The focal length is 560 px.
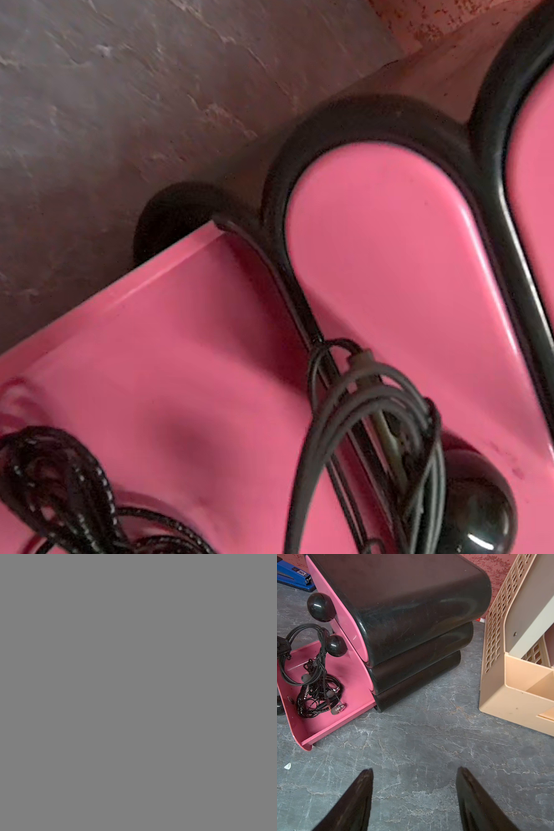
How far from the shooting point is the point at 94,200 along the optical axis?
192mm

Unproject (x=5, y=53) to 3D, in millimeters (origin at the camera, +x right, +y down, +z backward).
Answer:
(-84, -64, -179)

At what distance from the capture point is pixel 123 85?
21.2cm

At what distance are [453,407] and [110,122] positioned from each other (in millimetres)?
146

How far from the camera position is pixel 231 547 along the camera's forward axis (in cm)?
18.8

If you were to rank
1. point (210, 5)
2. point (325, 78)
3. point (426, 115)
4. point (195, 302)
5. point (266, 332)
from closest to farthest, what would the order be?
point (426, 115)
point (195, 302)
point (266, 332)
point (210, 5)
point (325, 78)

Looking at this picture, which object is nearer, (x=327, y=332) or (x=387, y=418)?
(x=387, y=418)

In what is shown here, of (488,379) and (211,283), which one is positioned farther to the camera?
(211,283)

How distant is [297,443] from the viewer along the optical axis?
22.0 centimetres

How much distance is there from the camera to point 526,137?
0.11 meters

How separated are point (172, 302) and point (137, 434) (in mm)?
42

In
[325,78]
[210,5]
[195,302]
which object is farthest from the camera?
[325,78]

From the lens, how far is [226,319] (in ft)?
0.67

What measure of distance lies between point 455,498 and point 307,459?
54mm

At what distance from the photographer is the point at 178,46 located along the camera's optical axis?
23.8 centimetres

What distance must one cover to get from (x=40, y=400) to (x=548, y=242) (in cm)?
13.0

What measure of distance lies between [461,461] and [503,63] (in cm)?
8.8

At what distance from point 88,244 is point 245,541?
0.357ft

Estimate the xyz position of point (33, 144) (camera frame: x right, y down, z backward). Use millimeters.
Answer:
(-76, -38, -179)

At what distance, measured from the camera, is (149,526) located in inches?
6.47

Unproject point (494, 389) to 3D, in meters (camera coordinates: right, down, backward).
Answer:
(0.053, 0.026, -0.135)

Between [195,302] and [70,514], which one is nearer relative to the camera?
[70,514]

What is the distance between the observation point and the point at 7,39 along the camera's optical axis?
0.18 metres
